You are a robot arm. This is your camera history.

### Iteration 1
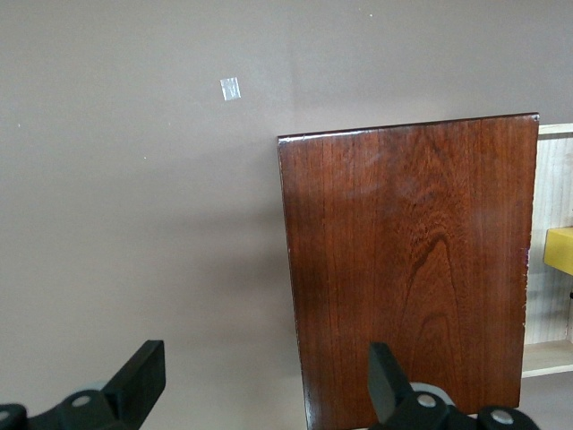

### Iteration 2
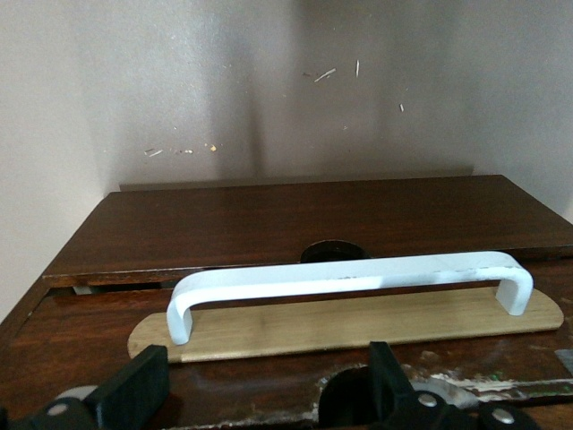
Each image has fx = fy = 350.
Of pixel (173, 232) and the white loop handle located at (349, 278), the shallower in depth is the white loop handle located at (349, 278).
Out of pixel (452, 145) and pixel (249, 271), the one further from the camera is pixel (452, 145).
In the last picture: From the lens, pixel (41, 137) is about 25.4 centimeters away.
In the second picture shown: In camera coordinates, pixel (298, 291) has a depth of 14.3 centimeters.
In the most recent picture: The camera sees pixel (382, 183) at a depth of 27.4 centimeters.
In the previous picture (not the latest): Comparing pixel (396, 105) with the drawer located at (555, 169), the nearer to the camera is the drawer located at (555, 169).
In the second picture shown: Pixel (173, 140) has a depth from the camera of 26.4 centimeters.
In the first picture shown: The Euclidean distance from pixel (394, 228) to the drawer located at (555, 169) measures 26.2 centimeters.
